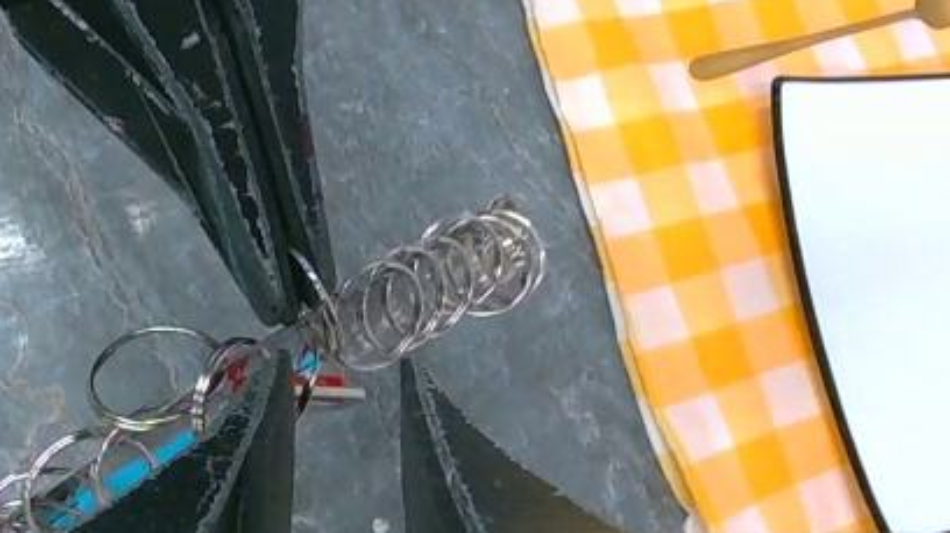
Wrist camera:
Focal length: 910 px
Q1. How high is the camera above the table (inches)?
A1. ~13.9 inches

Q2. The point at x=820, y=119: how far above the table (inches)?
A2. ~1.0 inches

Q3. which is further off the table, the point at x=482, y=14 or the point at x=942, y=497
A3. the point at x=942, y=497

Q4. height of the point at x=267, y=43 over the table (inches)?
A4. ~9.1 inches

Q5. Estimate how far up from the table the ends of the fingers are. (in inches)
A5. ~8.2 inches

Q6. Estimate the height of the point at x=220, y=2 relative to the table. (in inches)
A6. ~9.2 inches

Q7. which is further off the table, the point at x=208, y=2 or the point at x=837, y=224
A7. the point at x=208, y=2

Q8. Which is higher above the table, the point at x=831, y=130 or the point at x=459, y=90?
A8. the point at x=831, y=130

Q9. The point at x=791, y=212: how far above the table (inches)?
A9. ~0.8 inches

